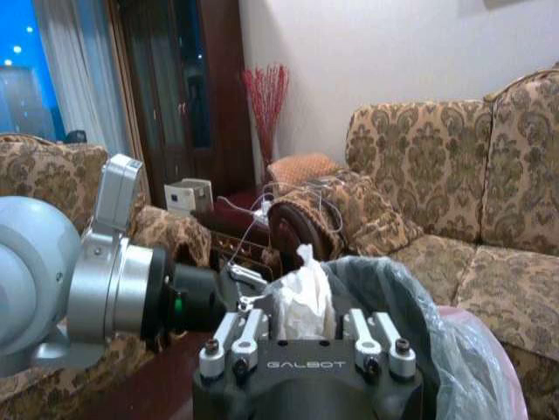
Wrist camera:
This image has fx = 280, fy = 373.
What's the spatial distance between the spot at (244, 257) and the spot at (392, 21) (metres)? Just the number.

1.45

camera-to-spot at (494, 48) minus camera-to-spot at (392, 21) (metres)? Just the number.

-0.29

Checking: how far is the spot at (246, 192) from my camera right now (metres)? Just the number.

2.51

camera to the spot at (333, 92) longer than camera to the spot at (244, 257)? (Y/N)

Y.

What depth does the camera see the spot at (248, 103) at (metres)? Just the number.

2.71

